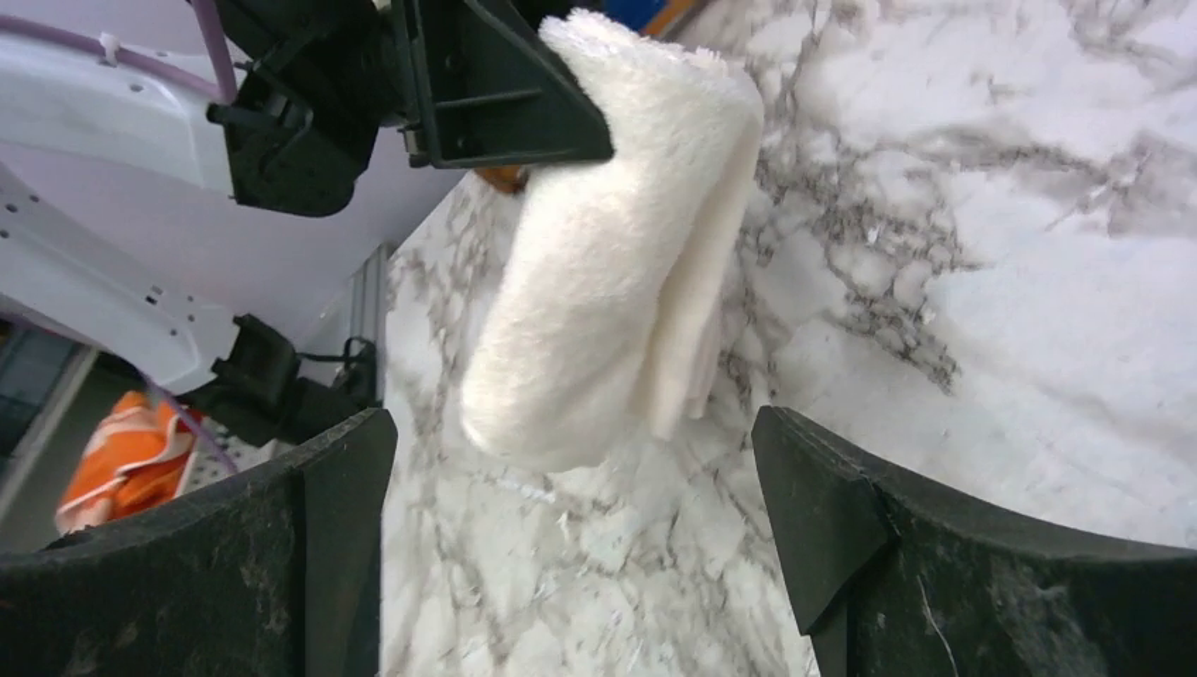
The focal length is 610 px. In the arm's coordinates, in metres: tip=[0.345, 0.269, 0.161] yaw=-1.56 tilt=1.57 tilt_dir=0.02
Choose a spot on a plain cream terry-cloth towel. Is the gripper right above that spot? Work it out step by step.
Plain cream terry-cloth towel: at (596, 353)
Going straight down, the gripper lands at: (824, 573)
Gap right in the picture ≈ -0.026 m
Gap up in the picture ≈ 0.057 m
Picture right, in the arm's axes = (cos(yaw), sin(yaw)) = (cos(-1.56), sin(-1.56)) = (0.011, -1.000)
Picture up, in the arm's axes = (-sin(yaw), cos(yaw)) = (1.000, 0.011)
Move = gap right · picture right + gap up · picture up = -0.026 · (0.011, -1.000) + 0.057 · (1.000, 0.011) = (0.057, 0.027) m
Goal = tip + move = (0.345, 0.269) + (0.057, 0.027) = (0.402, 0.296) m
Length of the move = √(0.057² + 0.027²) = 0.063 m
Lined up (within 0.02 m)? 0.063 ≥ 0.02, so no
